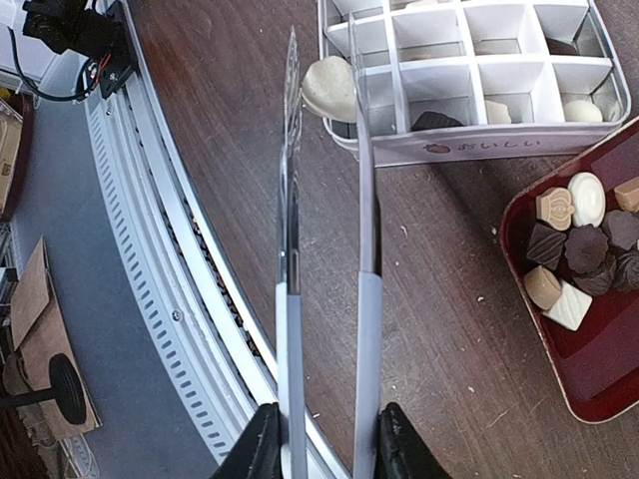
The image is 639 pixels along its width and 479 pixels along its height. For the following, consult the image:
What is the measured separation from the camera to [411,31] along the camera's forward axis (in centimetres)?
18.6

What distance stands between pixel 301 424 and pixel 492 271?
170 mm

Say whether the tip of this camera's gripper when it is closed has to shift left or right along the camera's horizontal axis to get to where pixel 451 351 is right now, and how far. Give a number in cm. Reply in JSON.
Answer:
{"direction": "right", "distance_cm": 8.4}

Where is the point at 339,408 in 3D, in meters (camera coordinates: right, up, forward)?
(0.012, -0.131, 0.236)

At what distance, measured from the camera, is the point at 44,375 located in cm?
40.8

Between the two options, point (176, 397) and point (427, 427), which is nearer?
point (427, 427)

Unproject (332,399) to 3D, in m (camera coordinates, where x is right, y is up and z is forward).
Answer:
(0.006, -0.124, 0.238)

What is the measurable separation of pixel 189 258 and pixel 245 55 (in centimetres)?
19.6

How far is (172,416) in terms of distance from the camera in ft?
0.970

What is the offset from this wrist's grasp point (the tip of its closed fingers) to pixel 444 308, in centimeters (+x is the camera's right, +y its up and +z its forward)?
(7.8, 0.7, 12.0)

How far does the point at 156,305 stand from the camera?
11.99 inches

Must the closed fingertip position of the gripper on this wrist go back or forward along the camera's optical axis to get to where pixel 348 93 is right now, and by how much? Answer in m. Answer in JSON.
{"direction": "forward", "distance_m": 0.058}

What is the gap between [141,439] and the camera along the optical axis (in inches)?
12.48

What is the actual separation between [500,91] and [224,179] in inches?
8.95

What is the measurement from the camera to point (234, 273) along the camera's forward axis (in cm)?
27.6

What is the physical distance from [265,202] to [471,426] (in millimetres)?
231

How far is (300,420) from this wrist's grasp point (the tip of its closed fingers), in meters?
0.015

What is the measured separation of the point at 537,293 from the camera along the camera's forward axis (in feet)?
0.558

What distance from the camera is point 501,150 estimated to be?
0.613 ft

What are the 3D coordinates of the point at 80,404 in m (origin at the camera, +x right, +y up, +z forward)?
(-0.343, -0.236, 0.349)

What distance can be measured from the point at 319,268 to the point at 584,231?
182 mm

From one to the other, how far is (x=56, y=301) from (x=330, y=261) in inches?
17.28

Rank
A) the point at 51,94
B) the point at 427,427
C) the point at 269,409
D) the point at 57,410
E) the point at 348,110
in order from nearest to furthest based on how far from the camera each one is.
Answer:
the point at 269,409 → the point at 348,110 → the point at 427,427 → the point at 57,410 → the point at 51,94

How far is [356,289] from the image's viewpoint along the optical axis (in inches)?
9.26

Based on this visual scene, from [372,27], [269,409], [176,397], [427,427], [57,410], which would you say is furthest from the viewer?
[57,410]

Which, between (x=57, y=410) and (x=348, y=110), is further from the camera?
(x=57, y=410)

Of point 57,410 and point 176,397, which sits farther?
point 57,410
